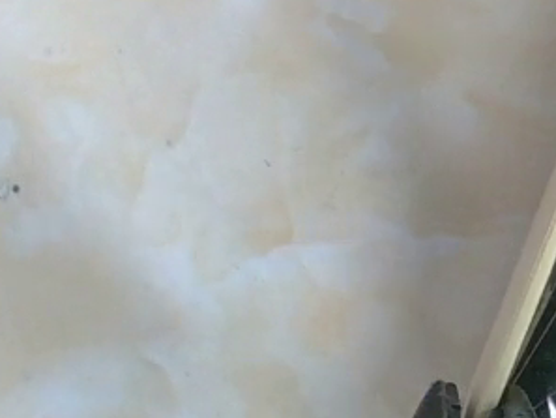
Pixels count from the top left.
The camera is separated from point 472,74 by 17 centimeters.
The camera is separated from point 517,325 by 13 centimeters.
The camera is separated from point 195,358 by 17 centimeters.
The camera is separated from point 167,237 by 17 centimeters.
